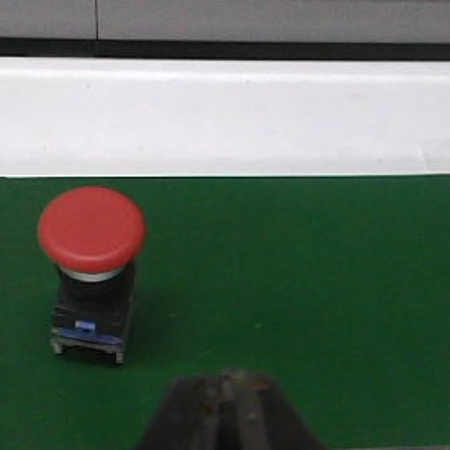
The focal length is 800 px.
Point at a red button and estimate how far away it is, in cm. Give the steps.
Pixel: (92, 225)
Edges: (38, 229), (144, 229)
Apparent span = 144 − 38 = 106 px
Real span ≈ 3.8 cm
Distance = focal length × real span ÷ apparent span = 800 × 3.8 ÷ 106 = 28.7 cm
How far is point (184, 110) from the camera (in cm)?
52.8
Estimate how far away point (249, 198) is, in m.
0.402
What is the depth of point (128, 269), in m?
0.316
